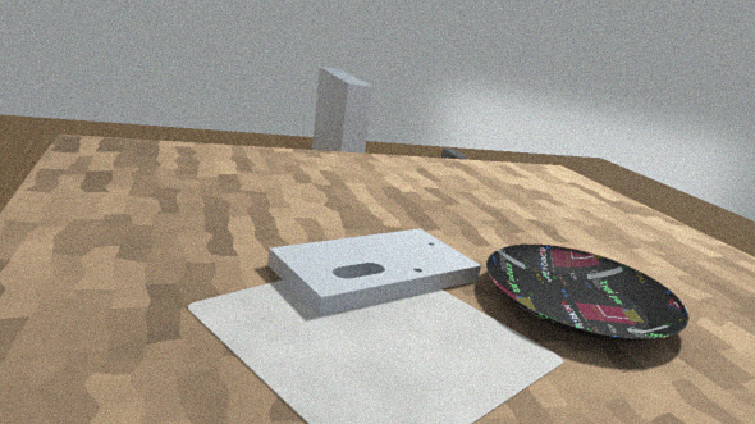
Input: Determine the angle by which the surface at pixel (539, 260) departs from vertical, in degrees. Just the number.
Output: 58
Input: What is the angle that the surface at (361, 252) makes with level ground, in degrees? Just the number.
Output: 0
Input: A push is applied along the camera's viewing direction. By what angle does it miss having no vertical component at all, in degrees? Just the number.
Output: 19
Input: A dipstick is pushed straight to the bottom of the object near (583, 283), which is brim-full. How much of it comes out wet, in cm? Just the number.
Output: 2
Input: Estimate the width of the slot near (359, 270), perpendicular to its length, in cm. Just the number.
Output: 3
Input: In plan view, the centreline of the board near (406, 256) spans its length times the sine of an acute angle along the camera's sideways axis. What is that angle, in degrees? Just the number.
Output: 53
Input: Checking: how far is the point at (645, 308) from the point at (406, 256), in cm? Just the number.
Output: 28
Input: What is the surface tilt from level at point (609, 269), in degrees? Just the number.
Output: 35
